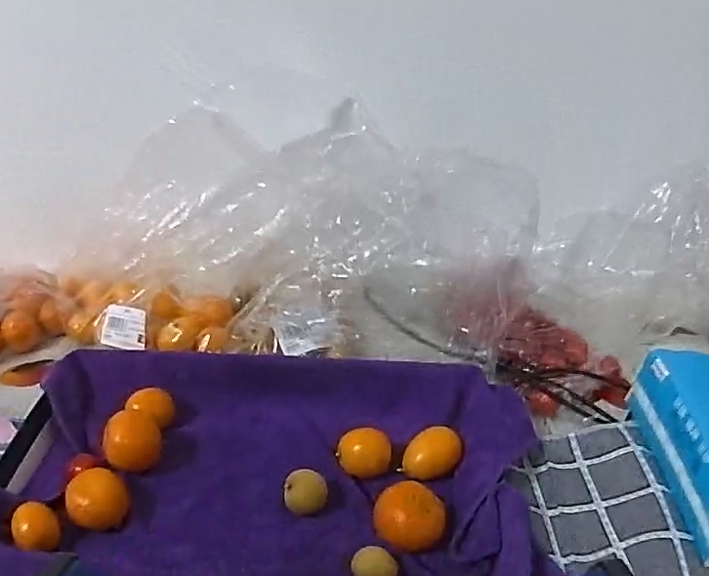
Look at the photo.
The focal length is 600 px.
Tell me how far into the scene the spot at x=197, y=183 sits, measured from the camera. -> It's 49.3 centimeters away.
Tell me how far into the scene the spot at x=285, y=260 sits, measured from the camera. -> It's 49.3 centimeters away.
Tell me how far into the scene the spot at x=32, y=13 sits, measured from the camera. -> It's 47.2 centimeters away.
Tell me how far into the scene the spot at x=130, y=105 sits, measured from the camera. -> It's 52.2 centimeters away.
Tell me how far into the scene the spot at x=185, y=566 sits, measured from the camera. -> It's 30.9 centimeters away.
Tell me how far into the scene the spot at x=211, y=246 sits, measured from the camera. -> It's 51.2 centimeters away.
